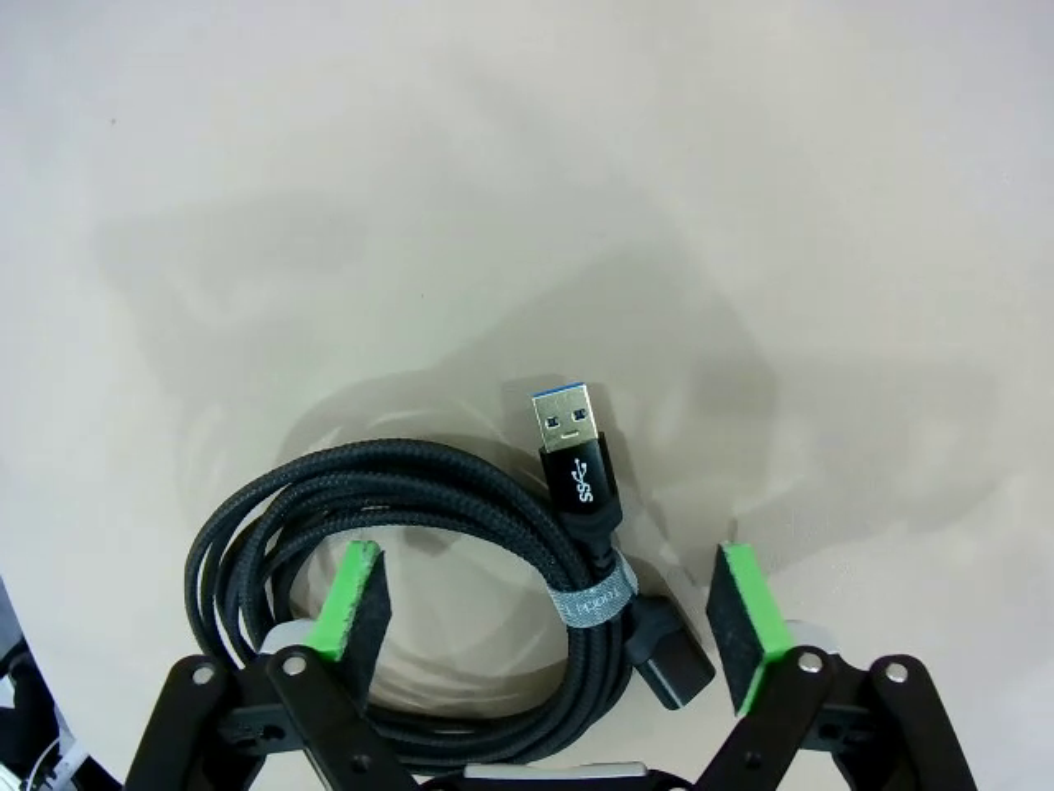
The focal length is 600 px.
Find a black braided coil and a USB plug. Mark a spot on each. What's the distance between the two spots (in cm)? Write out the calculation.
Black braided coil: pixel (414, 496), depth ≈ 13.4 cm
USB plug: pixel (568, 425), depth ≈ 12.7 cm
Gap in the image plane ≈ 3.8 cm
Depth gap = 13.4 - 12.7 = 0.7 cm
Total distance = √(gap in the image plane² + depth gap²) = √(3.8² + 0.7²) = 3.9 cm
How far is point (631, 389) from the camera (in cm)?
13.4
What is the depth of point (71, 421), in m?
0.17
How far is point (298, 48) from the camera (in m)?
0.12
